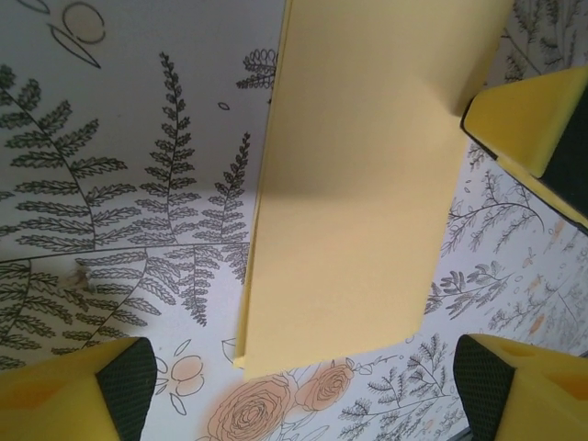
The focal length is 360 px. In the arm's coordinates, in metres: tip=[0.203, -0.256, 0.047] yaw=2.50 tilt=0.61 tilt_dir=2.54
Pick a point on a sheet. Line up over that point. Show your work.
Sheet: at (359, 183)
Where the gripper would land: (245, 290)
Offset right in the picture ≈ 0.048 m
Offset up in the picture ≈ 0.029 m
Picture right, in the arm's axes = (cos(yaw), sin(yaw)) = (cos(2.50), sin(2.50)) = (-0.801, 0.598)
Picture up, in the arm's axes = (-sin(yaw), cos(yaw)) = (-0.598, -0.801)
Move = offset right × picture right + offset up × picture up = 0.048 × (-0.801, 0.598) + 0.029 × (-0.598, -0.801) = (-0.056, 0.005) m
New position = tip + move = (0.203, -0.256) + (-0.056, 0.005) = (0.147, -0.251) m
Length of the move = √((-0.056)² + 0.005²) = 0.056 m
Lined up before the move (within 0.02 m)? 0.056 ≥ 0.02, so no
